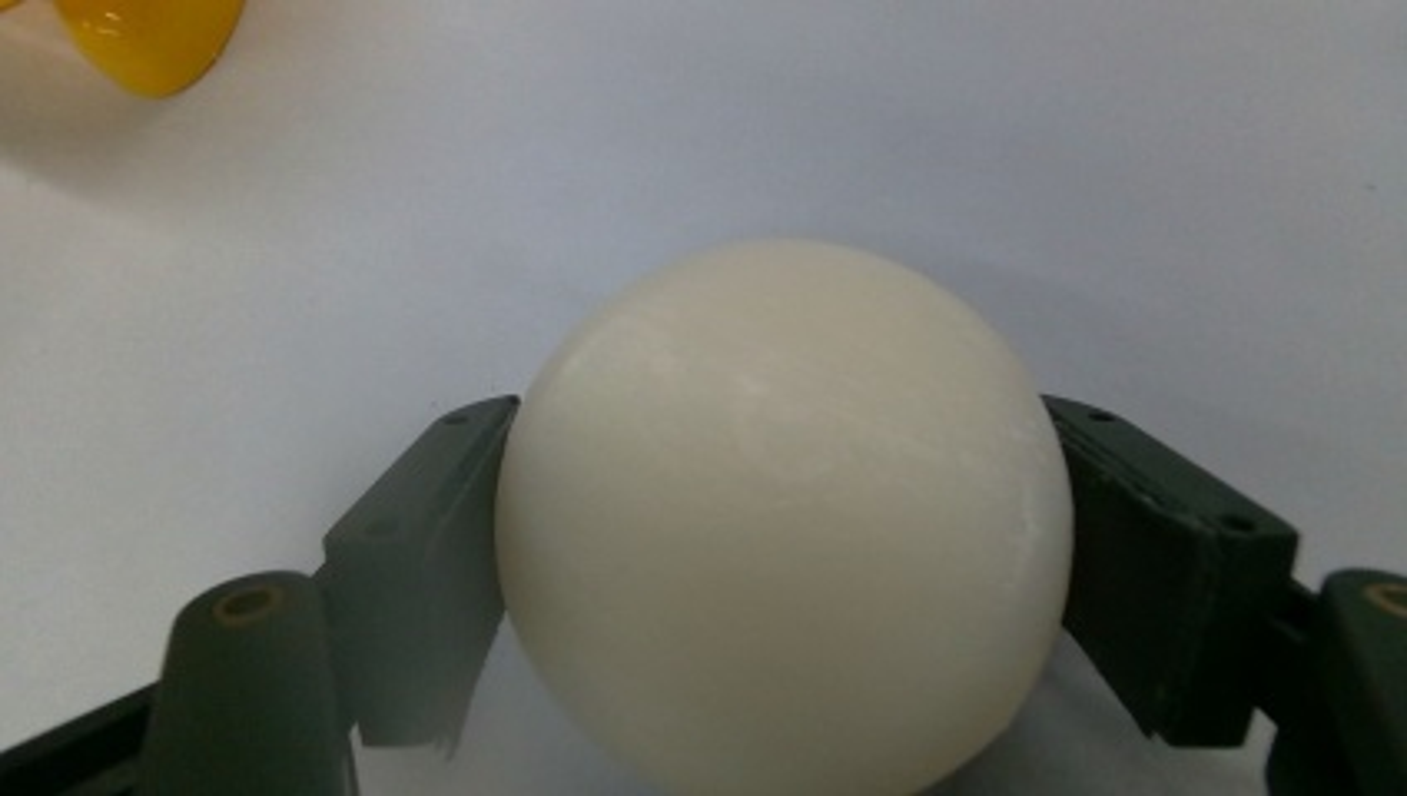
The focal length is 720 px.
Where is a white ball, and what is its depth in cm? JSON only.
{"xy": [784, 489], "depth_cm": 7.0}
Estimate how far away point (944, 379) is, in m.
0.074
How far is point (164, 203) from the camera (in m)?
0.146
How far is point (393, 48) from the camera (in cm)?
14.8
